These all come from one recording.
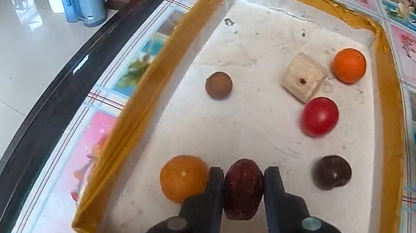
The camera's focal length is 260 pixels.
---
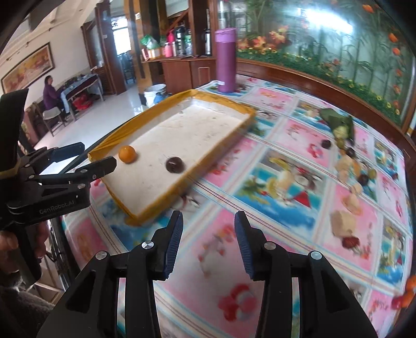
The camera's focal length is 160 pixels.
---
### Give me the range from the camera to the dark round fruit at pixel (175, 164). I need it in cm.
approximately 23.6 centimeters

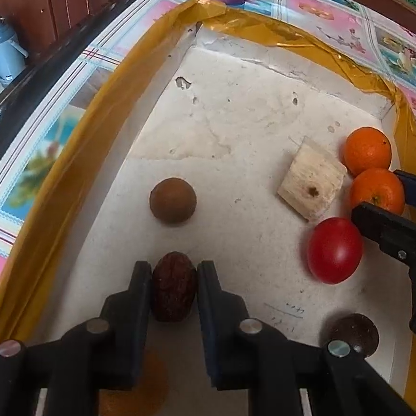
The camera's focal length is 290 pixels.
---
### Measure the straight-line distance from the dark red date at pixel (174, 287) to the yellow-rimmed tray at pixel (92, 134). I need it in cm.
approximately 7.0 centimeters

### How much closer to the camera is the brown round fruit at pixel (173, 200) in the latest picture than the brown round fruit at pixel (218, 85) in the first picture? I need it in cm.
6.9 centimeters

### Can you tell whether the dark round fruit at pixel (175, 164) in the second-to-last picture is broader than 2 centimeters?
yes

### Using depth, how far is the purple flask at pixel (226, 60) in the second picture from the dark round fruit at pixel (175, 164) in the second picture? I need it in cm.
approximately 37.5 centimeters

